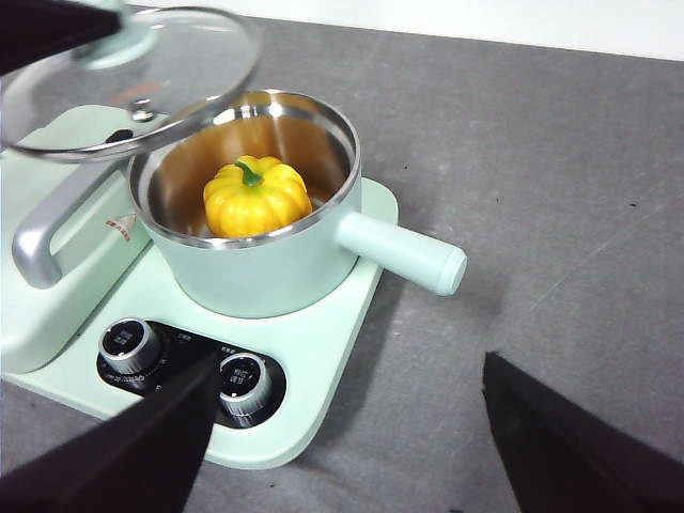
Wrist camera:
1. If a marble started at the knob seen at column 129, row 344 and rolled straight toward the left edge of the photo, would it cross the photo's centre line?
No
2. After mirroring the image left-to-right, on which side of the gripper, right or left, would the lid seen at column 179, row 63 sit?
Right
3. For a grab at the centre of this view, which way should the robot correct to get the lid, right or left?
Left
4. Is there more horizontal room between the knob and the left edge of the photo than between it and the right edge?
No
